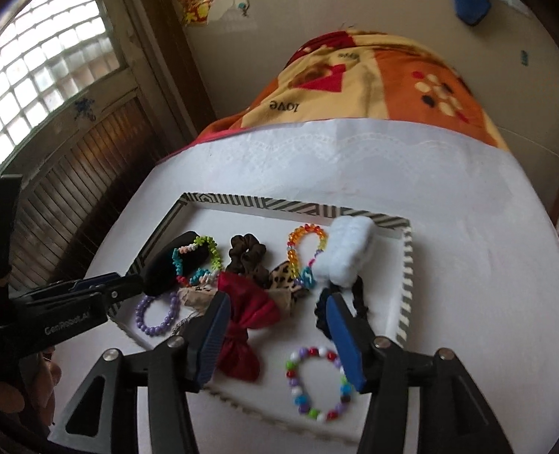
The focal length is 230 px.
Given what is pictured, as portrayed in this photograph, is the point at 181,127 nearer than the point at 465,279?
No

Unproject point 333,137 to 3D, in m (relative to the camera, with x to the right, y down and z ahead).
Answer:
(0.081, -0.134, 0.315)

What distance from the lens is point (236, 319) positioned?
0.634 ft

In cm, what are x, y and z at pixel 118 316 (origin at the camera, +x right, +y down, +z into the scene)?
(-21.9, 11.9, 23.7)

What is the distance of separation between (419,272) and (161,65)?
2.603 feet

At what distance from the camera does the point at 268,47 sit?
0.49m

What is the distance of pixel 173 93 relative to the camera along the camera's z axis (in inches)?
22.55

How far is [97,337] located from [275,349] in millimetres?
282

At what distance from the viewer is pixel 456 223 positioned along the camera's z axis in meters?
0.24

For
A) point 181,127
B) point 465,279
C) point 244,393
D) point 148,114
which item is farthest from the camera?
point 181,127

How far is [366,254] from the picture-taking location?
0.22 meters

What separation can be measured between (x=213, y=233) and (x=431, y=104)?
427 mm

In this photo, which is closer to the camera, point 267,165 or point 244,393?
point 244,393

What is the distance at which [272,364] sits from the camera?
0.619 feet

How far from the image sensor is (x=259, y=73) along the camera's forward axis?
0.57 metres

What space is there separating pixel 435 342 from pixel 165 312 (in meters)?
0.31

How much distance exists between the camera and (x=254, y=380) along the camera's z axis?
0.18m

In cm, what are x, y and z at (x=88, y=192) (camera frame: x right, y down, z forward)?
(-45.9, -9.1, 40.2)

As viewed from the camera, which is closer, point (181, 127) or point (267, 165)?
point (267, 165)

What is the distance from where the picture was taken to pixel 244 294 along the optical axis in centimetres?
19.8

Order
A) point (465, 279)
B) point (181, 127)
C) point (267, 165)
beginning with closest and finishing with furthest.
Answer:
point (465, 279)
point (267, 165)
point (181, 127)

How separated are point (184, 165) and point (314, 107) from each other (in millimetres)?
264

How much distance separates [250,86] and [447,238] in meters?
0.67
